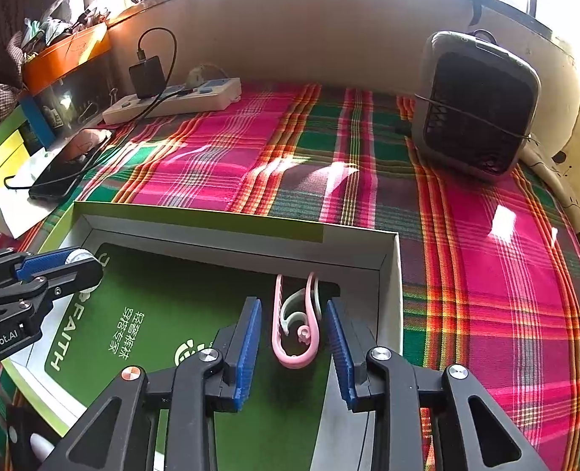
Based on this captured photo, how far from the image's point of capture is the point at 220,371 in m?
0.074

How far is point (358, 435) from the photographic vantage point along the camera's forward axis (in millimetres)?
93

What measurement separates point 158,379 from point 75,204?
0.183 metres

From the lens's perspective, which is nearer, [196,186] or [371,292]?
[371,292]

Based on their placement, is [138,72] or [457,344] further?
[138,72]

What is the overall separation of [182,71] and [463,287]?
1.791 ft

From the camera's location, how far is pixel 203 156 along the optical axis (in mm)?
239

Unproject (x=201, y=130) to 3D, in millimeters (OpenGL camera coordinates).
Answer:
(-105, 125, -280)

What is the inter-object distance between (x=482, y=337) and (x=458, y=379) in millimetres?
86

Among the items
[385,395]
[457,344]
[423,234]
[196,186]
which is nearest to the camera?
[385,395]

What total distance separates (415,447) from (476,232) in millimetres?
182

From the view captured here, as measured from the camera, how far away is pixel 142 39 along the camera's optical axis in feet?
1.173

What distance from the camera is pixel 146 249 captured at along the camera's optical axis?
0.551 ft

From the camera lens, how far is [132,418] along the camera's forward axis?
0.153 ft

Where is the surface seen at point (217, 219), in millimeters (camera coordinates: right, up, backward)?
(-41, 9, -142)

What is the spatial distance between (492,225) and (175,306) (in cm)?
24.7

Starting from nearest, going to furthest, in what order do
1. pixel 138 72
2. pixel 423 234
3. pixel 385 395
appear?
pixel 385 395, pixel 423 234, pixel 138 72

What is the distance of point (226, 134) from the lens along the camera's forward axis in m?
0.266

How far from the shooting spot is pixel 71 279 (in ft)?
0.367

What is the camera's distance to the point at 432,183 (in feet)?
0.663

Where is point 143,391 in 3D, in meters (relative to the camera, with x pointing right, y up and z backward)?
(-0.045, -0.048, -0.060)

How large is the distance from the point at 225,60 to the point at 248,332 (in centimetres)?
45.8
